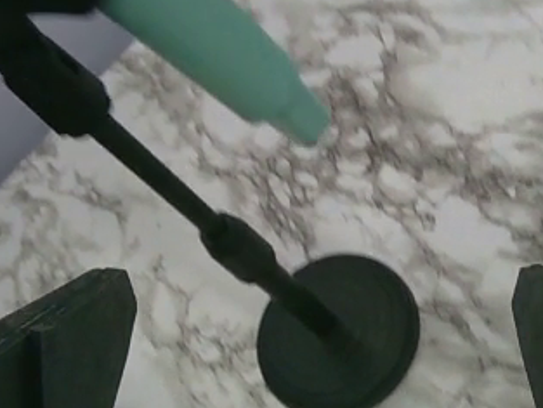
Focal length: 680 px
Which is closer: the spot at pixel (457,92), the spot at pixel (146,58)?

the spot at pixel (457,92)

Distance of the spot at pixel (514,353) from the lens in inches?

15.0 inches

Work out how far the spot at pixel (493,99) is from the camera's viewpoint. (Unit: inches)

18.8 inches

